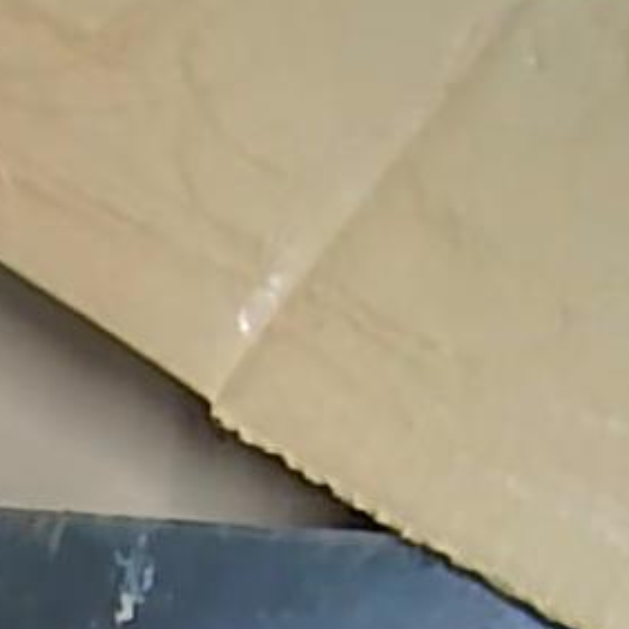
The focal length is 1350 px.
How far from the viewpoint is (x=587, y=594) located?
0.628 ft

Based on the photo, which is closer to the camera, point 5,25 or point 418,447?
point 418,447

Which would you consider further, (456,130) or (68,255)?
(456,130)

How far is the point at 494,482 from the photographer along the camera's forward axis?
19.9 centimetres

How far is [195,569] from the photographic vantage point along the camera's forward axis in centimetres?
19.3

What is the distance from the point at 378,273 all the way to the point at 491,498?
4.1cm

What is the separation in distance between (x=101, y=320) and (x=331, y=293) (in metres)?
0.04

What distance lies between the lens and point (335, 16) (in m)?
0.24

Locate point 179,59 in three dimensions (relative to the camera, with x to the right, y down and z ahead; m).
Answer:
(-0.023, -0.044, 0.229)

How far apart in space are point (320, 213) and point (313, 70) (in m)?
0.03

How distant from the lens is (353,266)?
0.22 metres

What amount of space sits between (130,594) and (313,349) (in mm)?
46

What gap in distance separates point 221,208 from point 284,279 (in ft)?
0.05

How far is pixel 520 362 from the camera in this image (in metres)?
0.21

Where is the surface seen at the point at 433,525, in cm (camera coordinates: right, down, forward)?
(1.7, 3.0, 19.5)

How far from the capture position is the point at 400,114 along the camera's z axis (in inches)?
9.12

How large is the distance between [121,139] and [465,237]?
59 millimetres

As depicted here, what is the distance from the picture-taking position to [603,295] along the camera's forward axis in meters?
0.22

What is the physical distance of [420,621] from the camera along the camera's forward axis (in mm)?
191

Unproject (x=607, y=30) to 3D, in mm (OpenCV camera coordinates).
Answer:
(53, -51, 244)
